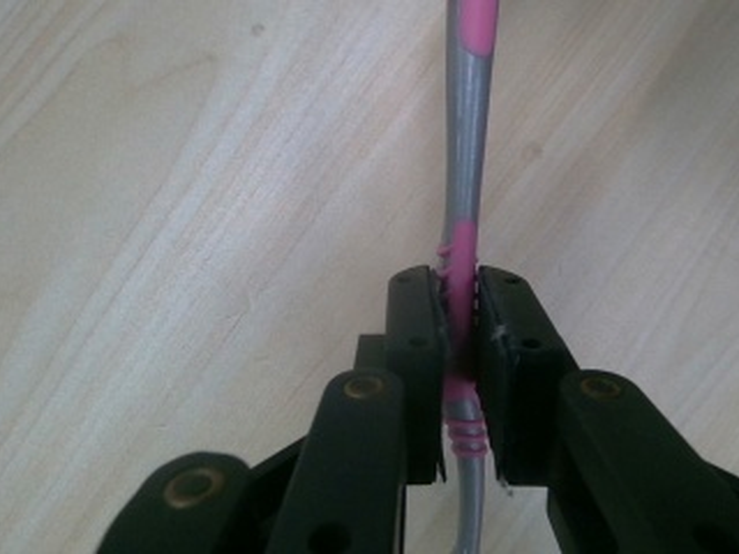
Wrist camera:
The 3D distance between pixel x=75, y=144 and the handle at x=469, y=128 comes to 0.111 m.
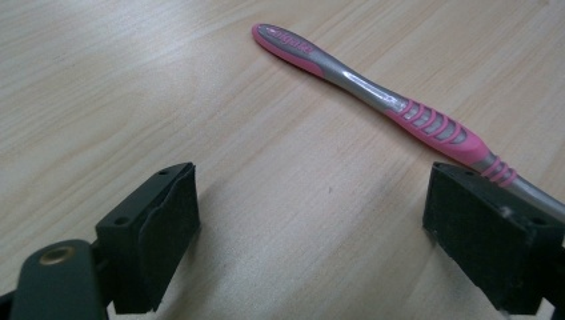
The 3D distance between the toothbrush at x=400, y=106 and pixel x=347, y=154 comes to 0.028 m.
